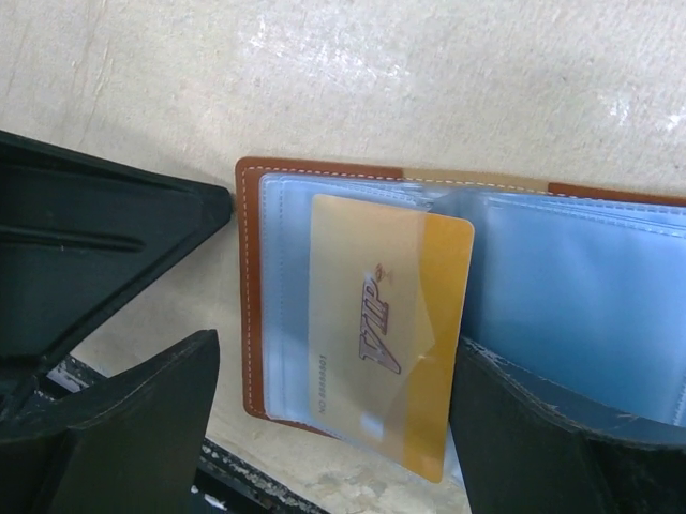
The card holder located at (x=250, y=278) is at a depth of 17 centimetres.
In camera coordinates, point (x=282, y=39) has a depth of 15 centimetres.
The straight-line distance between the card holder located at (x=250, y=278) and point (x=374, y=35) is 9 centimetres.
